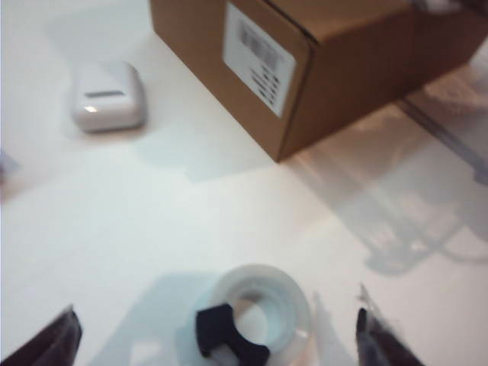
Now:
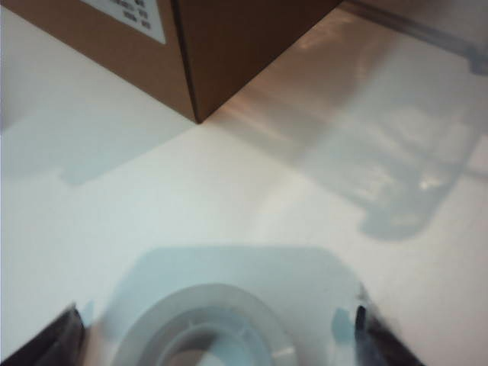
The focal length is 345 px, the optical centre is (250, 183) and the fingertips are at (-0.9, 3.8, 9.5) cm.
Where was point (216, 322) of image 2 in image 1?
[268, 288]
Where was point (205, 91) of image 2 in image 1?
[289, 145]
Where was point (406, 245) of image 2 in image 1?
[391, 279]
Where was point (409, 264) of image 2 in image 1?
[389, 292]
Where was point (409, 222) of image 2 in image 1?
[397, 266]
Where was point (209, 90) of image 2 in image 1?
[291, 145]
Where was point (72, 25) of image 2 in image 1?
[212, 76]
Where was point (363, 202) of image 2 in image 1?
[372, 246]
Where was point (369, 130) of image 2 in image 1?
[388, 200]
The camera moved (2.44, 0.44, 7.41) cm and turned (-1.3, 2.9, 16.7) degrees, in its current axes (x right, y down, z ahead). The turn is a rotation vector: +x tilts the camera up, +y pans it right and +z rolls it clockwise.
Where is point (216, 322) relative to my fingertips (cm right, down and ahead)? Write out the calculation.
In image 1: (268, 288)
Lens distortion: small
With the camera's turn undone = (268, 288) rotated by (1.3, -2.9, -16.7) degrees = (279, 272)
Parallax in x = 279 - 216 = 63 px
Pixels from centre = 279 - 250 = 29 px
Depth = (focal length * move right - pixels from centre * move ahead) / parallax = (345 * 2.44 - 29 * 7.41) / 63 = (841.8 - 214.89) / 63 = 626.91 / 63 = 10.0 cm
Right of the camera = (x - centre x) * depth / focal length = (216 - 250) * 10.0 / 345 = -1.0 cm
Down from the camera = (y - centre y) * depth / focal length = (322 - 183) * 10.0 / 345 = 4.0 cm
From the fingertips = (right, down, depth) - fingertips = (-1.0, 4.0, 10.0) - (-0.9, 3.8, 9.5) = (-0.1, 0.2, 0.5) cm
Between the fingers? yes
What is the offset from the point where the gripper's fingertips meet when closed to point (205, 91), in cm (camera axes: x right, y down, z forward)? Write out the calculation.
In image 1: (289, 145)
Lens distortion: small
With the camera's turn undone = (289, 145) rotated by (1.3, -2.9, -16.7) degrees = (258, 130)
Parallax in x = 258 - 205 = 53 px
Pixels from centre = 258 - 250 = 8 px
Depth = (focal length * move right - pixels from centre * move ahead) / parallax = (345 * 2.44 - 8 * 7.41) / 53 = (841.8 - 59.28) / 53 = 782.52 / 53 = 14.8 cm
Right of the camera = (x - centre x) * depth / focal length = (205 - 250) * 14.8 / 345 = -1.9 cm
Down from the camera = (y - centre y) * depth / focal length = (91 - 183) * 14.8 / 345 = -3.9 cm
From the fingertips = (right, down, depth) - fingertips = (-1.9, -3.9, 14.8) - (-0.9, 3.8, 9.5) = (-1.0, -7.7, 5.3) cm
Between the fingers? no
